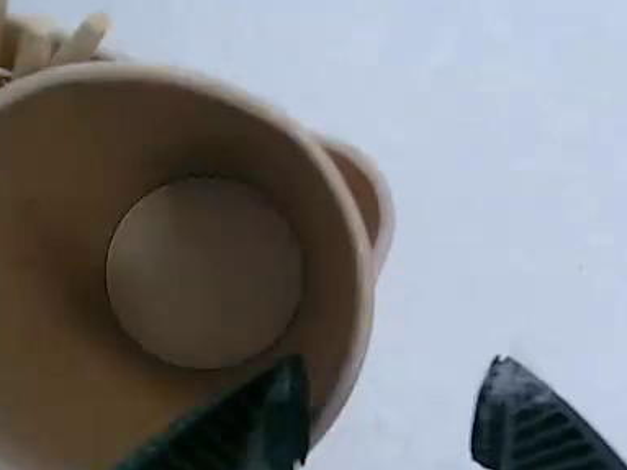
Going by depth from the camera, is the spot at pixel column 534, row 411 the nearer one relative to the spot at pixel column 604, row 66? Yes or no?
Yes.
Has the spot at pixel column 293, row 71 got more than 5.8 inches of space between it and the camera? Yes or no?
Yes.
Work out how far the spot at pixel column 328, row 10 is from the camera's viewpoint.
12.5 inches.
What's the distance to the spot at pixel column 346, row 415 from the camera position?
11.8 inches.
30 inches — is the spot at pixel column 400, row 2 closer than that to the camera? Yes or no?
Yes.
